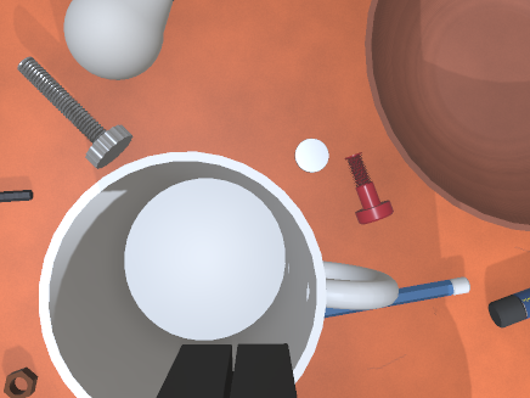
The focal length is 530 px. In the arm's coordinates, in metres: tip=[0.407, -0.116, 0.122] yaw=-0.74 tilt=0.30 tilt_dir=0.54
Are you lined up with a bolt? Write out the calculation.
Bolt: pixel (367, 194)
Where the gripper would land: (236, 272)
Error right in the picture ≈ 0.068 m
Error up in the picture ≈ 0.039 m
Picture right, in the arm's axes = (cos(yaw), sin(yaw)) = (cos(-0.74), sin(-0.74)) = (0.738, -0.674)
Picture up, in the arm's axes = (-sin(yaw), cos(yaw)) = (0.674, 0.738)
Move = error right × picture right + error up × picture up = 0.068 × (0.738, -0.674) + 0.039 × (0.674, 0.738) = (0.076, -0.017) m
New position = tip + move = (0.407, -0.116) + (0.076, -0.017) = (0.483, -0.133) m
Length of the move = √(0.076² + (-0.017)²) = 0.078 m
Lined up (within 0.02 m)? 0.078 ≥ 0.02, so no
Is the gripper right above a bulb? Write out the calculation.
Bulb: pixel (130, 10)
Where the gripper would land: (236, 272)
Error right in the picture ≈ -0.046 m
Error up in the picture ≈ 0.123 m
Picture right, in the arm's axes = (cos(yaw), sin(yaw)) = (cos(-0.74), sin(-0.74)) = (0.738, -0.674)
Picture up, in the arm's axes = (-sin(yaw), cos(yaw)) = (0.674, 0.738)
Move = error right × picture right + error up × picture up = -0.046 × (0.738, -0.674) + 0.123 × (0.674, 0.738) = (0.049, 0.122) m
New position = tip + move = (0.407, -0.116) + (0.049, 0.122) = (0.456, 0.006) m
Length of the move = √(0.049² + 0.122²) = 0.131 m
Lined up (within 0.02 m)? 0.131 ≥ 0.02, so no
